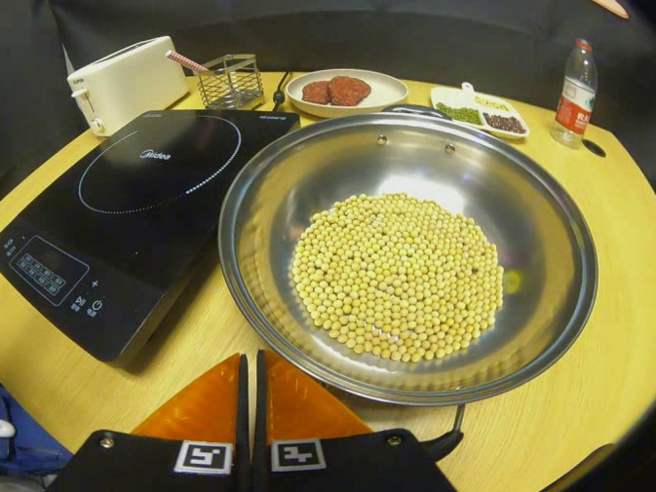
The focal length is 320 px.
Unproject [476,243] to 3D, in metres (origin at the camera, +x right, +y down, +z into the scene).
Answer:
(0.133, -0.001, 0.258)

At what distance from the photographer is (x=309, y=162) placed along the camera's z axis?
0.889 ft

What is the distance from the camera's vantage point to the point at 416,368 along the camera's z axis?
188 mm

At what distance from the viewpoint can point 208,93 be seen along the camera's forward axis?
48.7 centimetres

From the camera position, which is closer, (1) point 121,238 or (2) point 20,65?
(1) point 121,238

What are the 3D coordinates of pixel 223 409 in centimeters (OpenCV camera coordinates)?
(-3.2, 6.5, 9.1)

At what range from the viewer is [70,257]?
191mm

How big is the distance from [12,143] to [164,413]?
1.13m

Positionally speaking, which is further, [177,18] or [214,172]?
[177,18]

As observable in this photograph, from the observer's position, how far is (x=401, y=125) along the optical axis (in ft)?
0.92

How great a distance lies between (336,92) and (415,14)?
10.80 inches

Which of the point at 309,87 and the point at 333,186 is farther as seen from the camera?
the point at 309,87

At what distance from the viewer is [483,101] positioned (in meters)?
0.48

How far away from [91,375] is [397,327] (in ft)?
0.78

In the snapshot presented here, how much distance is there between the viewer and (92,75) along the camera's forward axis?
317 mm

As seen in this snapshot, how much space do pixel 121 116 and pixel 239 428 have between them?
55.8 cm

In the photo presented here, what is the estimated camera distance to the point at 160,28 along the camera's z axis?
0.52m

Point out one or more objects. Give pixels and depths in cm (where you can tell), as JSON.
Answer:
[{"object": "wide steel pot", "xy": [294, 182], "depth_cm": 26.4}, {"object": "wire basket", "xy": [228, 80]}, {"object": "bottle", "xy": [575, 94]}, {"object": "divided tray", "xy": [480, 111], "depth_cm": 45.2}, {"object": "black induction cooktop", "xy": [138, 202], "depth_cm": 24.4}, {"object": "white toaster", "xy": [124, 84], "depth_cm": 37.7}]
